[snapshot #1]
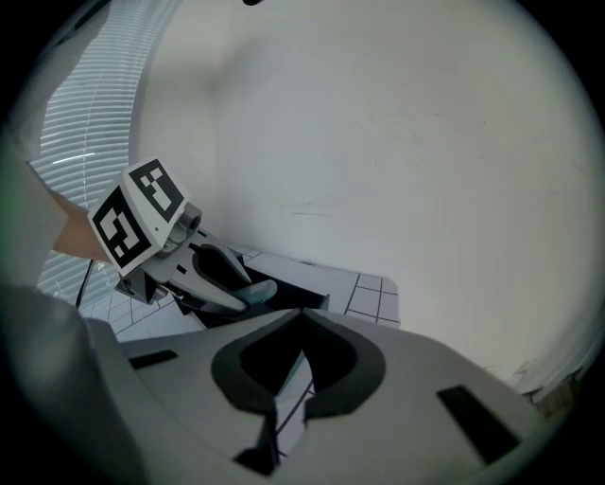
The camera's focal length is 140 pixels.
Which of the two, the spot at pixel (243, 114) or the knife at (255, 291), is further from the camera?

The spot at pixel (243, 114) is the farther one.

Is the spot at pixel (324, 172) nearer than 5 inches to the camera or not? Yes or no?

No.

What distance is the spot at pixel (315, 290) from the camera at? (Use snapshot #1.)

The depth is 10.5 inches.

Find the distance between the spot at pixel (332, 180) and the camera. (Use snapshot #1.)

11.0 inches, roughly.

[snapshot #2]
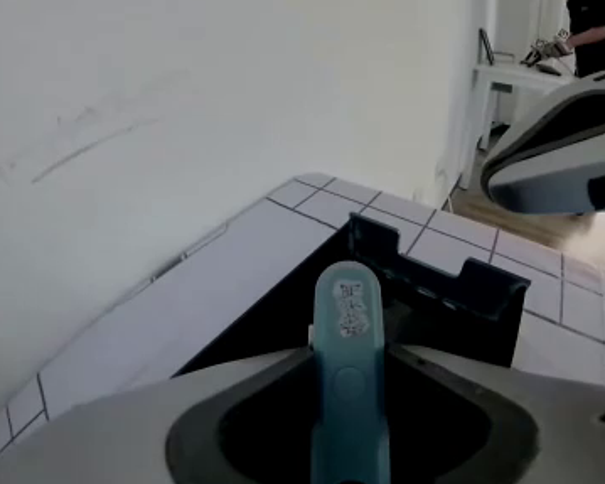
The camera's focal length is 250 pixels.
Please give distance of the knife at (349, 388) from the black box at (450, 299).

Roughly 4.3 inches.

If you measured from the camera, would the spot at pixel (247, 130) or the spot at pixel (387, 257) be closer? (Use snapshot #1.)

Looks like the spot at pixel (387, 257).

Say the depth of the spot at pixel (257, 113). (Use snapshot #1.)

I'd say 12.1 inches.

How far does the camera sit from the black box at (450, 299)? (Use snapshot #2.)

It's about 6.2 inches away.

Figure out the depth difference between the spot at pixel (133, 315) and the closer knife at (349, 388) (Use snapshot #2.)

My estimate is 4.3 inches.

